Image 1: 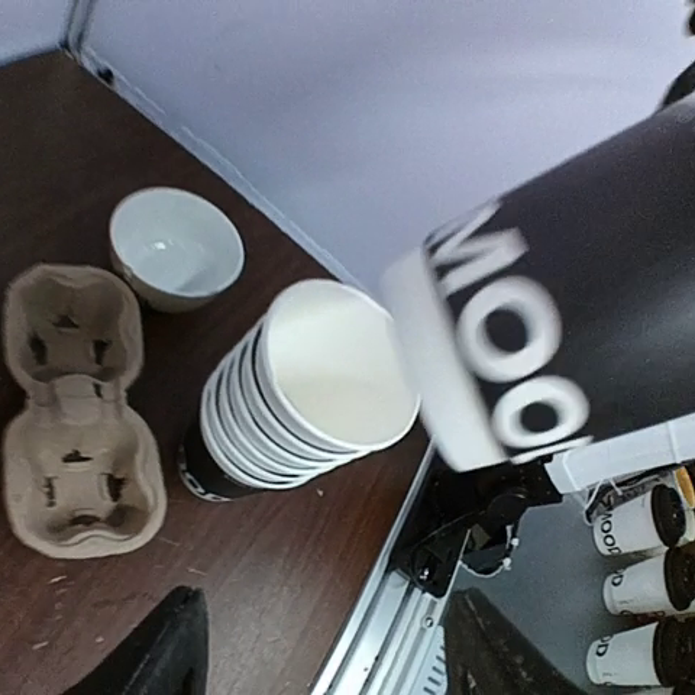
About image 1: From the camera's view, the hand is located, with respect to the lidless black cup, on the left.
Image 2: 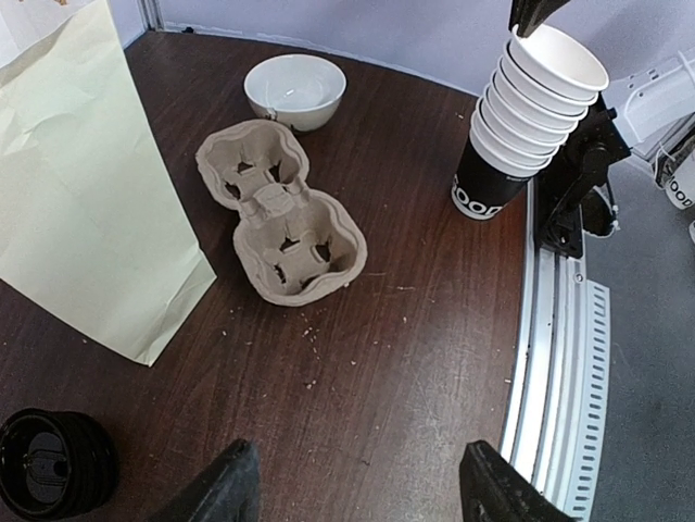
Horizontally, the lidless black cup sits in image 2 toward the left.
